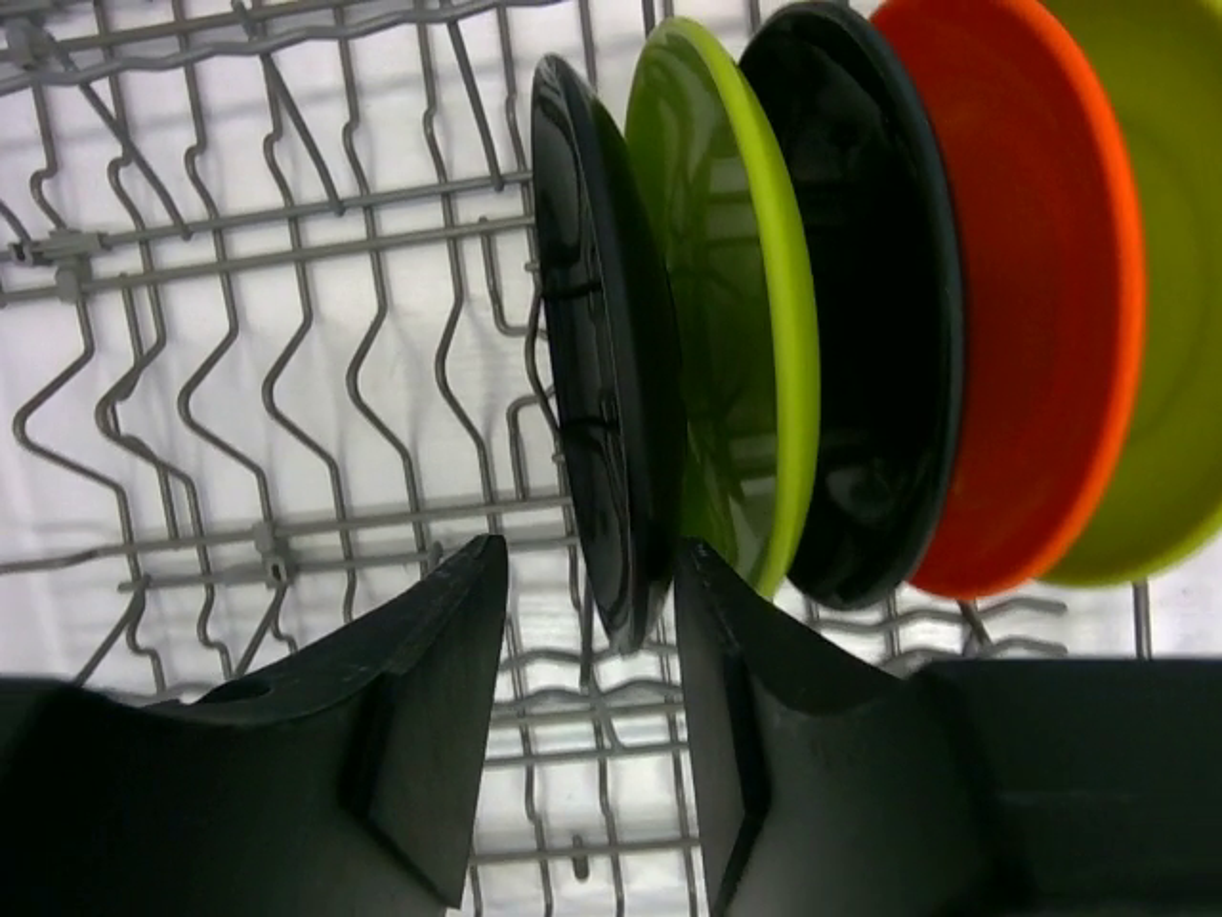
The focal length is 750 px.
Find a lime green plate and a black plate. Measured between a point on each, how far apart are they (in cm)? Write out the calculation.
Lime green plate: at (701, 144), depth ≈ 14.9 cm
Black plate: at (613, 335), depth ≈ 13.9 cm
Difference in the image plane ≈ 4.4 cm
Depth difference = 14.9 - 13.9 = 1.0 cm
Total distance = √(difference in the image plane² + depth difference²) = √(4.4² + 1.0²) = 4.5 cm
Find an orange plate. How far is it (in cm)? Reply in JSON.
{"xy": [1020, 109], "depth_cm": 13.7}
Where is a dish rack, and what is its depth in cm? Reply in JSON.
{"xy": [273, 371], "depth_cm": 27.4}
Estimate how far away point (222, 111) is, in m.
0.263
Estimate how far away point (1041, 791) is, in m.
0.031
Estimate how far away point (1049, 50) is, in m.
0.129
